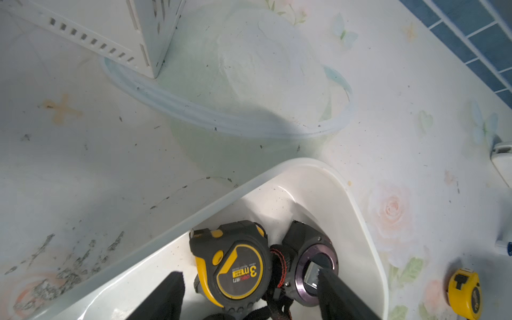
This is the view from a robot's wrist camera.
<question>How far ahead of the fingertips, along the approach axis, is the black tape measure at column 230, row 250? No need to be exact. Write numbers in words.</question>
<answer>Four centimetres</answer>
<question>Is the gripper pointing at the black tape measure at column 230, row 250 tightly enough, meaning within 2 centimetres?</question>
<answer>No</answer>
